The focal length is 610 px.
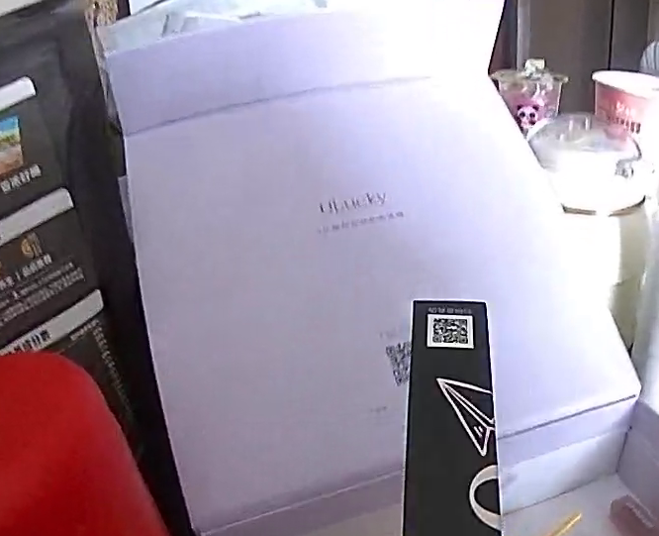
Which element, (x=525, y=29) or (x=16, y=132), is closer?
(x=16, y=132)

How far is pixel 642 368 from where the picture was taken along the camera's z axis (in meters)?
0.328

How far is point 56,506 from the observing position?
0.151 metres

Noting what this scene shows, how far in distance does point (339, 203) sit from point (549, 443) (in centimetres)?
15.9

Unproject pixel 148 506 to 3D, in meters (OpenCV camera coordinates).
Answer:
(-0.067, 0.080, 0.198)

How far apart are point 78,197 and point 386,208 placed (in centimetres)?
15.1

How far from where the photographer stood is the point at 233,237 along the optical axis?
11.82 inches

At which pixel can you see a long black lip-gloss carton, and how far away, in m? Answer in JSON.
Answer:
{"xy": [454, 516], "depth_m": 0.104}

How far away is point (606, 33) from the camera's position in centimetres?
273.1

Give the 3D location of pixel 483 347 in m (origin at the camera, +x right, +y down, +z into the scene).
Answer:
(0.036, 0.018, 0.137)

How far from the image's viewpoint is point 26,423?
164 millimetres

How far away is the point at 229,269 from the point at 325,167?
0.077 meters

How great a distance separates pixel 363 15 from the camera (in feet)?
1.071

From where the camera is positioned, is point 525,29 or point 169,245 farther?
point 525,29

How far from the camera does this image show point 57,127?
245 millimetres

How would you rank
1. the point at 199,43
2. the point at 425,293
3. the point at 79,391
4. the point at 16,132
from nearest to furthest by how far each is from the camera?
the point at 79,391 < the point at 16,132 < the point at 425,293 < the point at 199,43

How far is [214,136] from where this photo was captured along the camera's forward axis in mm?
334

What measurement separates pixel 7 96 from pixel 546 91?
623mm
